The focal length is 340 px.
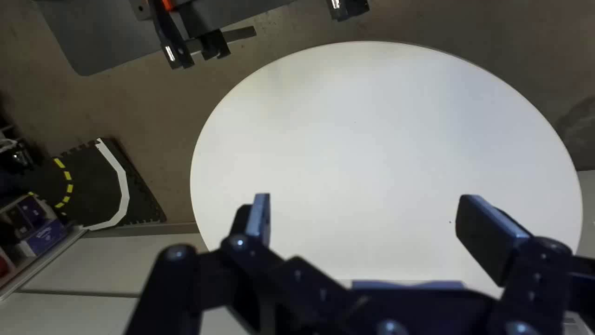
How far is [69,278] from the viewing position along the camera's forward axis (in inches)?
74.20

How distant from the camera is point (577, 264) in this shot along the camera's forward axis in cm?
11.2

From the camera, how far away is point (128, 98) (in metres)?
1.72

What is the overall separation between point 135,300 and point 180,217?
0.58m

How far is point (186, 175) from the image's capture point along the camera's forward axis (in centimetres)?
188.3

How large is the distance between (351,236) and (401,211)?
141mm

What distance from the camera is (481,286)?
2.588 ft

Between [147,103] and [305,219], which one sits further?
[147,103]

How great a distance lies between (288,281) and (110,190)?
2319 millimetres

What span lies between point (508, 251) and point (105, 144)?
2125mm

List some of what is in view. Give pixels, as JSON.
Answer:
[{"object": "round white table", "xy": [372, 140]}]

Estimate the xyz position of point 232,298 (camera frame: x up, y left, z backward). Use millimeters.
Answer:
(-44, 22, -115)

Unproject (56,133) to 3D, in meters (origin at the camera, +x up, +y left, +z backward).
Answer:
(0.199, 1.406, -1.990)

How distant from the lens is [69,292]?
1.77 meters

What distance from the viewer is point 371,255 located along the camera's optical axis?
0.83 meters

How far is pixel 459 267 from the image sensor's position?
2.556ft

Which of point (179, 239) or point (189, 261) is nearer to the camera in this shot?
point (189, 261)

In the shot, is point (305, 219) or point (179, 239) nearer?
point (305, 219)
